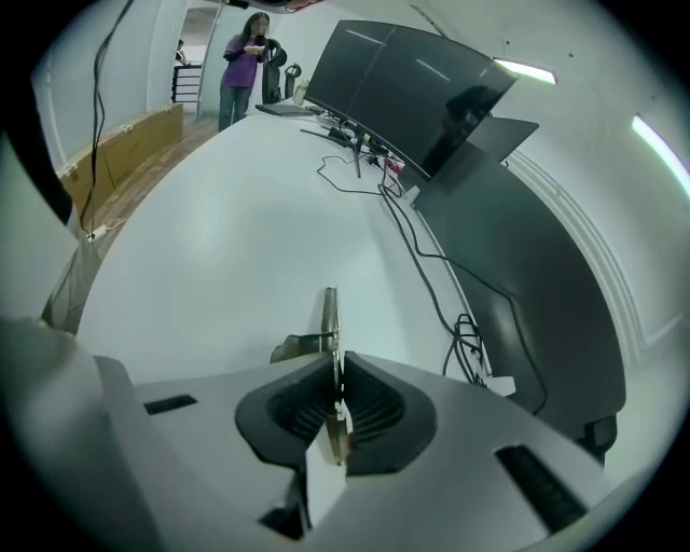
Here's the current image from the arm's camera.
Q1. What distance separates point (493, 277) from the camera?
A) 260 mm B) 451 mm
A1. A)

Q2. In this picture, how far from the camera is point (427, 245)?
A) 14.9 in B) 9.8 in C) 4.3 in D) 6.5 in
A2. A)

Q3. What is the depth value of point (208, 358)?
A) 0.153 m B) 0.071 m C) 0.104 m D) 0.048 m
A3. C)

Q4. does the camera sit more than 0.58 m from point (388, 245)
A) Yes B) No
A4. B)

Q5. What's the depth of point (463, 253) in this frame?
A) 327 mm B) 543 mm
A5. A)

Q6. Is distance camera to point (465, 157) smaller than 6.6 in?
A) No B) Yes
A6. A)

